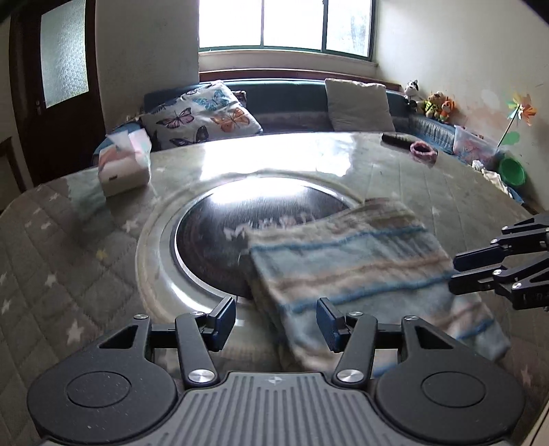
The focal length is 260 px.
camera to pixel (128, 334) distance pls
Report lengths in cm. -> 7.7 cm
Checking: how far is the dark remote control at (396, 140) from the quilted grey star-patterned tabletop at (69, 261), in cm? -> 74.2 cm
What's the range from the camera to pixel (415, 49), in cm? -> 177.5 cm
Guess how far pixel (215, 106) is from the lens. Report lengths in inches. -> 54.1 in
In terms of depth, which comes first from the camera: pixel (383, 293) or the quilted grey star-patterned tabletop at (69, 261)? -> pixel (383, 293)
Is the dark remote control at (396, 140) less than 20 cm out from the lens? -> no
